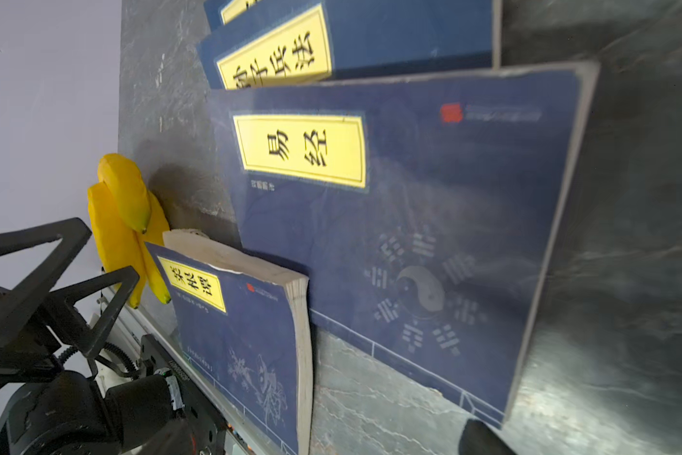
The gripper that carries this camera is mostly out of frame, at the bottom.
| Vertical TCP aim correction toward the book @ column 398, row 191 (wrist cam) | Up |
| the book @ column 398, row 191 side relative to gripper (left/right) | Right |
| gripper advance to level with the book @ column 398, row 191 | 7.6 centimetres |
